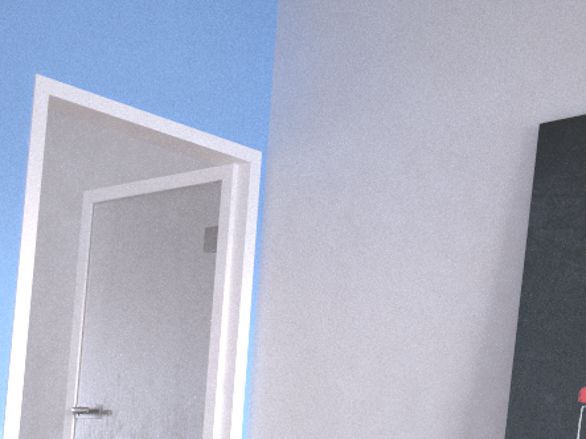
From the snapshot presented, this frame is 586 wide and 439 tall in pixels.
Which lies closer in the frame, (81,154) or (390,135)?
(390,135)

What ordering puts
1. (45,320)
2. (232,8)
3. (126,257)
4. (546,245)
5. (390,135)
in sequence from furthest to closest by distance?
1. (45,320)
2. (126,257)
3. (232,8)
4. (390,135)
5. (546,245)

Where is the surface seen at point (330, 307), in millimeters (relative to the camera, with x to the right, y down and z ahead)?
(136, 322, 4295)

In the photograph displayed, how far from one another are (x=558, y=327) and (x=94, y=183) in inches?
108

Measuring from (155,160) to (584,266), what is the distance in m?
2.33

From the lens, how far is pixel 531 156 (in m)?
3.80

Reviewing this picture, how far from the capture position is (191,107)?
447 centimetres

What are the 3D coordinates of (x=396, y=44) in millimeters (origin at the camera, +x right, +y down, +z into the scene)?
(369, -619, 4339)

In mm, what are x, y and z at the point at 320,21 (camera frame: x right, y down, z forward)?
(106, -748, 4658)

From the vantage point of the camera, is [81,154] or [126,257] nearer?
[126,257]

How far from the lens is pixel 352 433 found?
13.4 ft

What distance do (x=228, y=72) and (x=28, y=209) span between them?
1.09 m

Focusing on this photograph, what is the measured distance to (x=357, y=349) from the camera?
13.6 feet

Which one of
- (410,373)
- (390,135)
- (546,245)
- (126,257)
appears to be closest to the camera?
(546,245)

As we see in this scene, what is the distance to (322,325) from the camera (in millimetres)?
4301

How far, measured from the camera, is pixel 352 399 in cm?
411

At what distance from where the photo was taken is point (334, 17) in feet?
15.1

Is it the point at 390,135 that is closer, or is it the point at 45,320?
the point at 390,135

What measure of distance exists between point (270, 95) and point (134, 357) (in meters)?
1.20

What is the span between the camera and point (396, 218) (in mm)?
4156

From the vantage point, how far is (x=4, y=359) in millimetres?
3764

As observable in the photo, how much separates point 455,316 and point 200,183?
1.36 metres

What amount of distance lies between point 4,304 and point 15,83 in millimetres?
727
